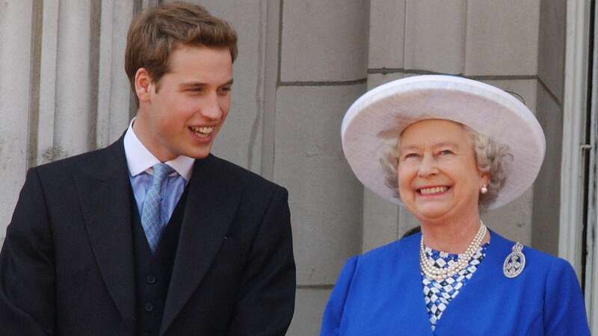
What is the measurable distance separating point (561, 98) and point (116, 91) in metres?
1.99

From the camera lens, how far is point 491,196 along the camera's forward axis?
795 cm

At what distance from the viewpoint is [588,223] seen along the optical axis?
11.8m

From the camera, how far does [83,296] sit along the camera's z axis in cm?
828

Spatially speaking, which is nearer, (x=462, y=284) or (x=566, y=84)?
(x=462, y=284)

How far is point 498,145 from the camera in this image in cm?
778

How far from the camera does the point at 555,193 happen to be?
11695 mm

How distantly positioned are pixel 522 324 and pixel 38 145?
4.10m

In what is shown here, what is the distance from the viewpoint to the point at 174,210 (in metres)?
8.50

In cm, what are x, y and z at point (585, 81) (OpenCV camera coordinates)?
(124, -38, 1192)

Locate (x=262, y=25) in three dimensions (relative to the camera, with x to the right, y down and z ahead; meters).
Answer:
(-0.15, -0.60, 11.56)

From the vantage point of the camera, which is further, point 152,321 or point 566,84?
point 566,84

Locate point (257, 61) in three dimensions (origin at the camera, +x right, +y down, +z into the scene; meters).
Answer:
(-0.17, -0.45, 11.51)

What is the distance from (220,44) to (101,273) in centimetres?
79

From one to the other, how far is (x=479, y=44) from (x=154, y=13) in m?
2.77

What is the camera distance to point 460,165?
7664 millimetres

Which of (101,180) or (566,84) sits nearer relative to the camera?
(101,180)

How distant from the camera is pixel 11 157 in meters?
11.1

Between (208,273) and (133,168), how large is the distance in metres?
0.46

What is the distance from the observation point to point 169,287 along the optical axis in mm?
8227

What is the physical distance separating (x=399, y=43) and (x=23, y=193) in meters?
2.81
